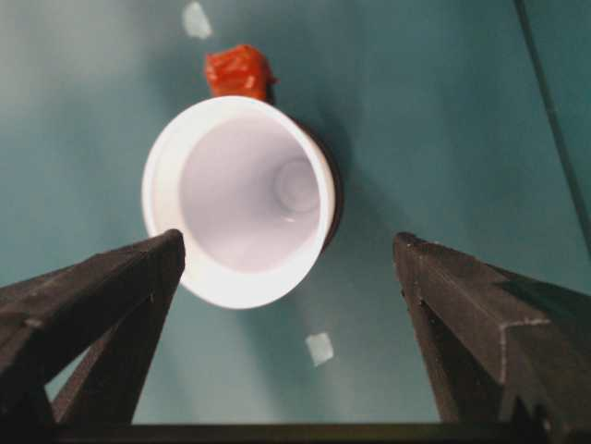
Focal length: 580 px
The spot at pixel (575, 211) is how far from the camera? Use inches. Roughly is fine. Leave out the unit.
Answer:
12
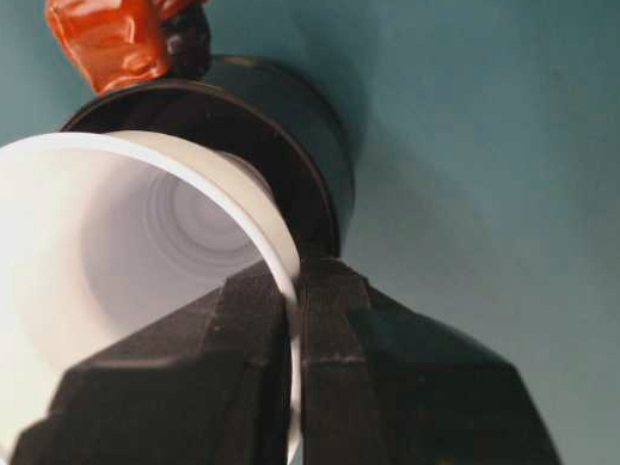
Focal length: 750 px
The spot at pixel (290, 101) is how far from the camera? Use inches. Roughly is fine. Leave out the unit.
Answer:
7
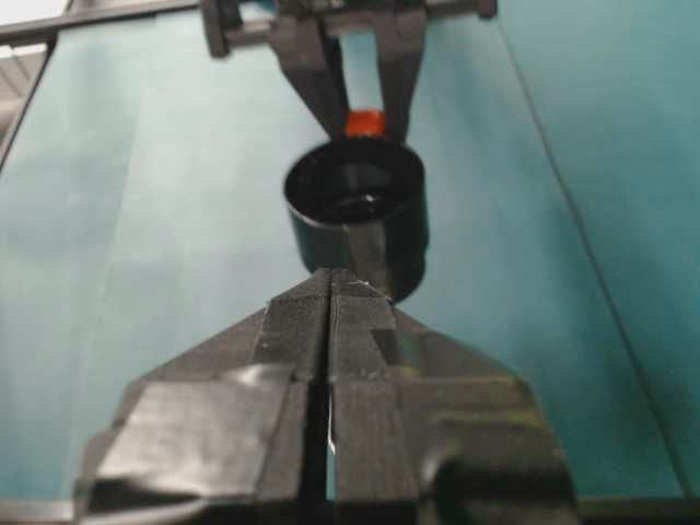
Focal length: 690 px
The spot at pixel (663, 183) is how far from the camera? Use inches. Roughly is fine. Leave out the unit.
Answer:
19
